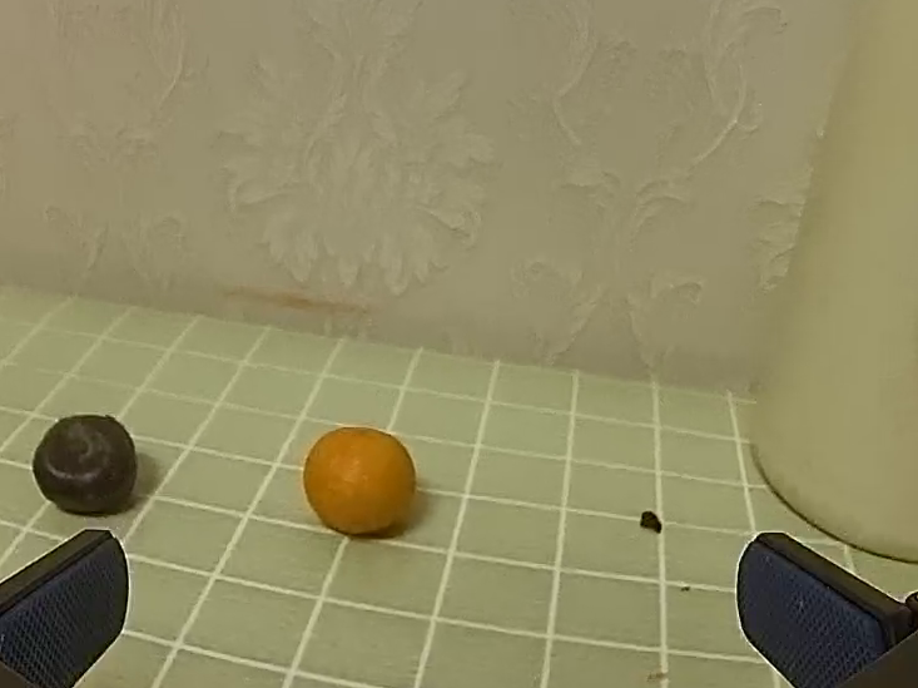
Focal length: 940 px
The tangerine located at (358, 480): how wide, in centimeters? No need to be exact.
4 centimeters
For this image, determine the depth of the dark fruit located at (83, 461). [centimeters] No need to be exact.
33 centimeters
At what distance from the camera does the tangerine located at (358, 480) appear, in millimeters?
324 millimeters
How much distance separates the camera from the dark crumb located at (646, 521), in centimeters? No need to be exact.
35 centimeters
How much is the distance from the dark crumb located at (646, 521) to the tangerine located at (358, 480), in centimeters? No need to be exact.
12 centimeters
